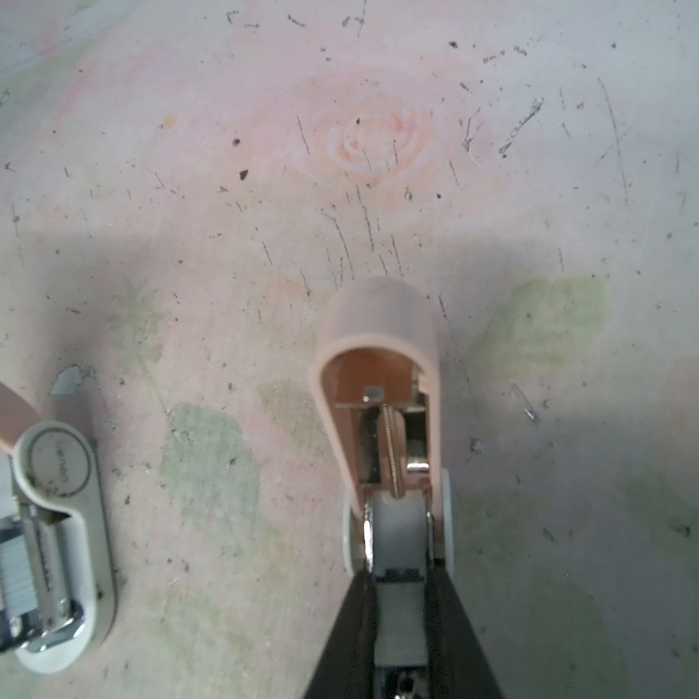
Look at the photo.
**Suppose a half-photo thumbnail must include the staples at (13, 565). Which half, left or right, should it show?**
Left

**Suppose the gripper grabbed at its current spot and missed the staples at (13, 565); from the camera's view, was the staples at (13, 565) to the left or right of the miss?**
Left

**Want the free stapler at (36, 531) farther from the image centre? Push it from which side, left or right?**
Right

